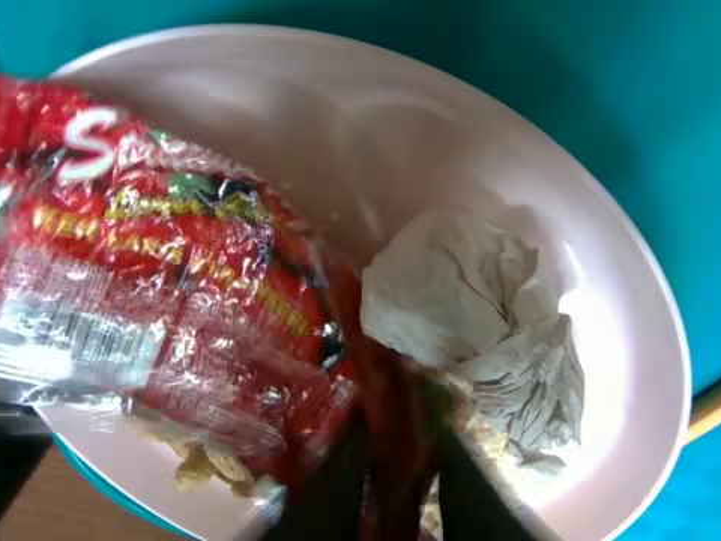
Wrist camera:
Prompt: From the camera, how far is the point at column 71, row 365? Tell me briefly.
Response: Depth: 0.114 m.

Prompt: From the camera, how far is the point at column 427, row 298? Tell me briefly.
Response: Depth: 0.088 m.

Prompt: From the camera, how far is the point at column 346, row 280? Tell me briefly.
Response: Depth: 0.102 m.

